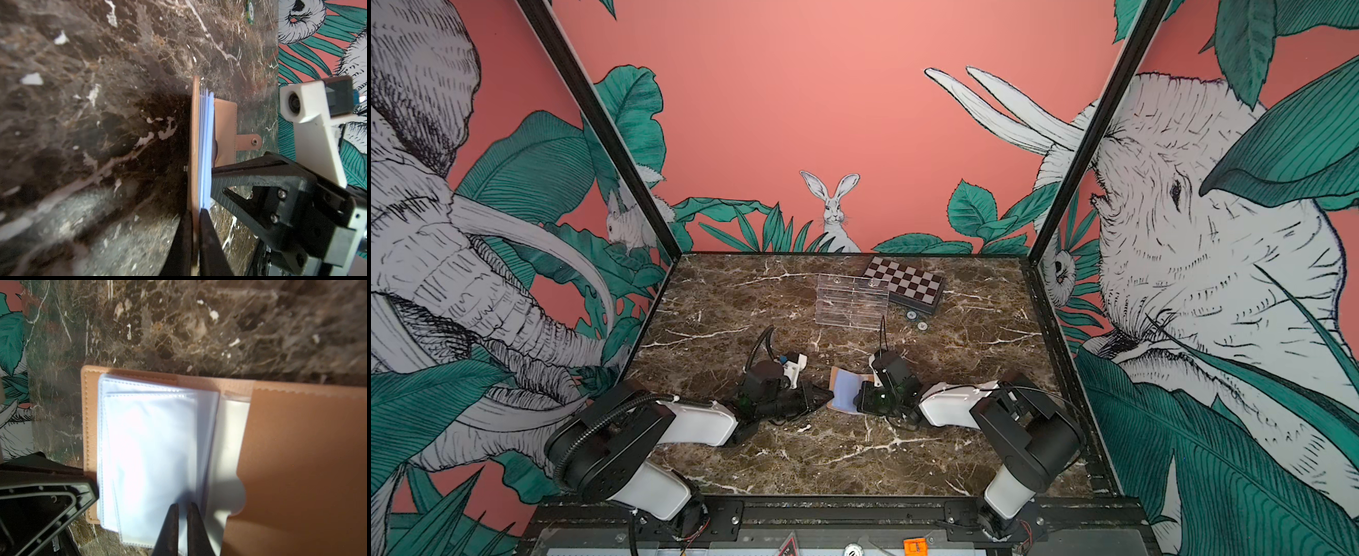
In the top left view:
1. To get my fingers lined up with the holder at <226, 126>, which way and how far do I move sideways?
Right by 4.0cm
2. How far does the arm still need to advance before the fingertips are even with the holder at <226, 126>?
Approx. 11.1cm
